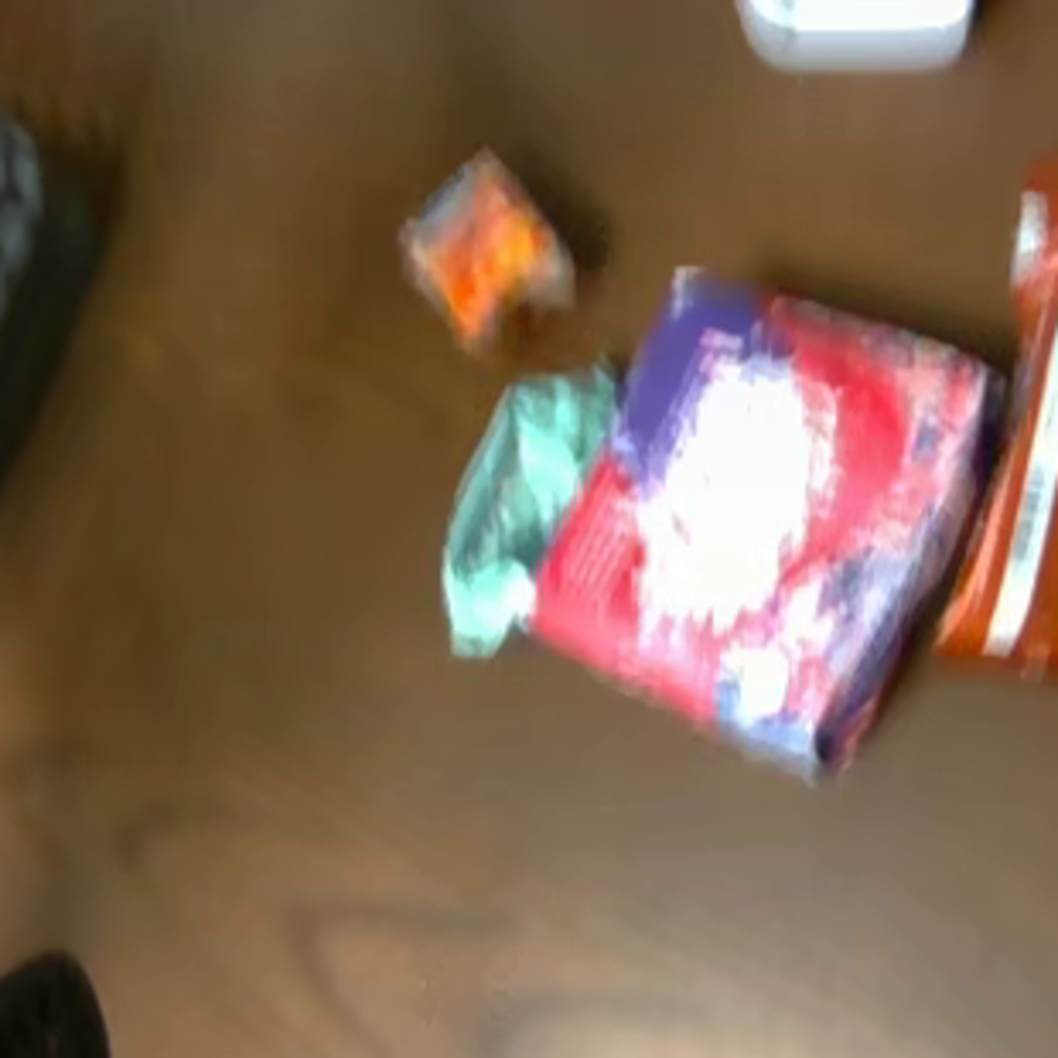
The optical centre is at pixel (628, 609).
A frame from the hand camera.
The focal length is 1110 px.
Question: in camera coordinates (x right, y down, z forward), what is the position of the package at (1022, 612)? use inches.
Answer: (4.7, 0.0, 13.3)

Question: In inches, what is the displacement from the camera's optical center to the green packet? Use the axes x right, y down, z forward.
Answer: (-1.1, -2.6, 15.6)

